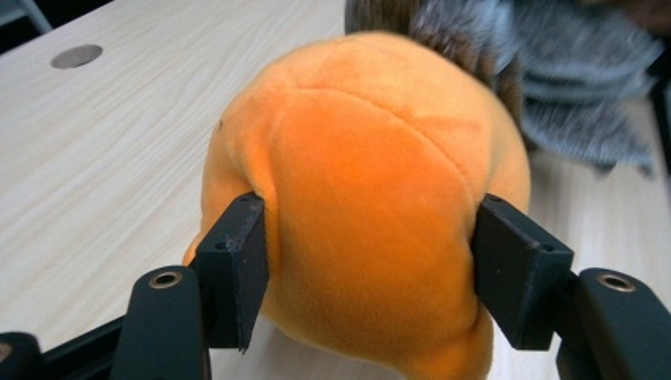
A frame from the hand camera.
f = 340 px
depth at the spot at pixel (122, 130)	27.1 centimetres
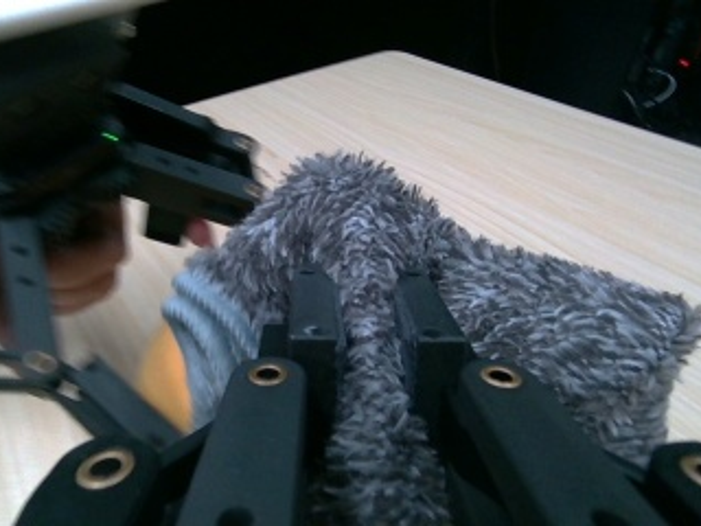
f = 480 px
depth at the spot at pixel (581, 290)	9.9 centimetres
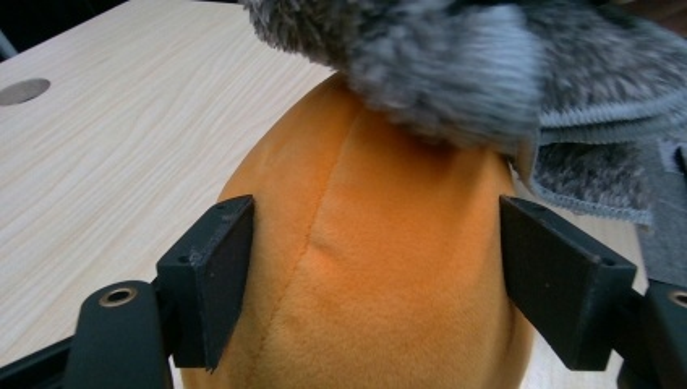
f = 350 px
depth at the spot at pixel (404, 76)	8.9 centimetres
